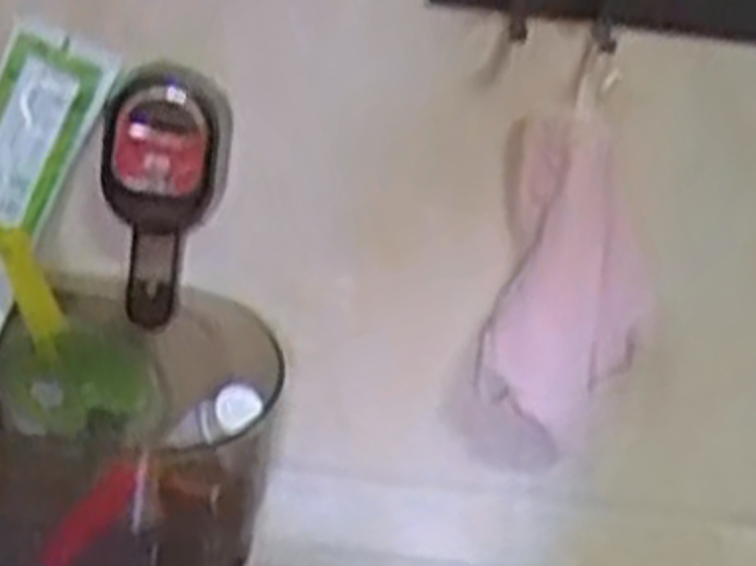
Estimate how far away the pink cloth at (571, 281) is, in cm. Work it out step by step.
Opposite edges: (597, 114), (545, 441)
Real span ≈ 16.9 cm
Span in the image = sqrt((597 - 545)^2 + (441 - 114)^2) = 331 px
Focal length ≈ 1460 px
Depth = focal length * real span / span in the image = 1460 * 16.9 / 331 = 74.5 cm
